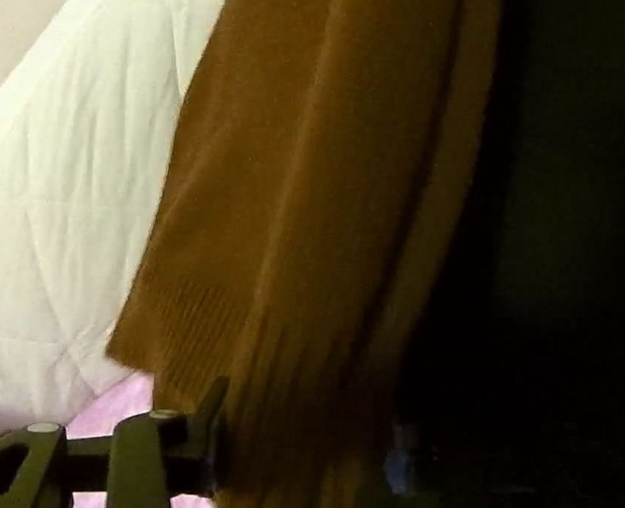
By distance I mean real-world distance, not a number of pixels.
| the point at (24, 164) ↔ the point at (65, 379) distance | 10 inches. |
| distance the point at (614, 81) to the point at (158, 31) | 14 inches. |
| the point at (65, 379) z distance from camera | 23 inches. |
